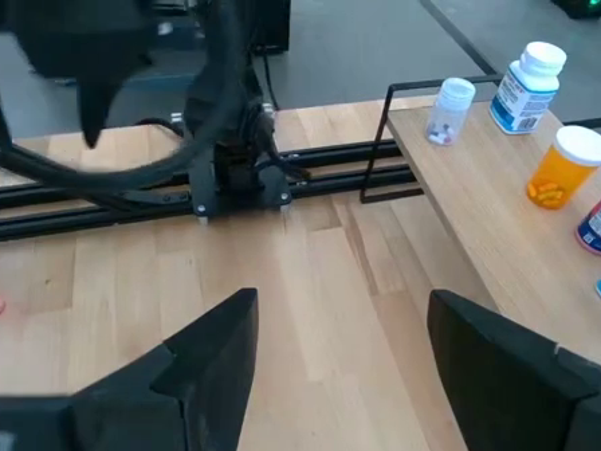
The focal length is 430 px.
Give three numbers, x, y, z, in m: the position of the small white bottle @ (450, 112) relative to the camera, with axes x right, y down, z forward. [0.148, -0.126, 0.430]
